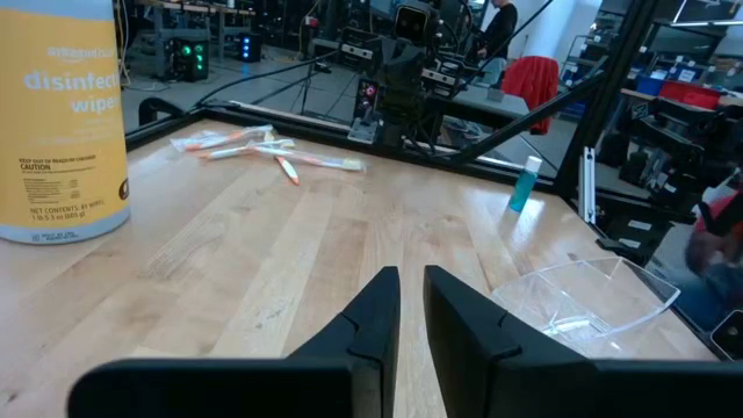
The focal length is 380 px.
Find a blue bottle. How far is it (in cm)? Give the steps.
Pixel: (525, 185)
Edges: (513, 210), (537, 158)
Apparent size = sqrt((537 - 513)^2 + (210 - 158)^2) = 57 px
Actual size: about 9.2 cm
Depth = focal length * actual size / apparent size = 380 * 9.2 / 57 = 61.3 cm
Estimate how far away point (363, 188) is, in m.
0.582
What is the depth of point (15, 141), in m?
0.280
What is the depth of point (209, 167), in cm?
53.6
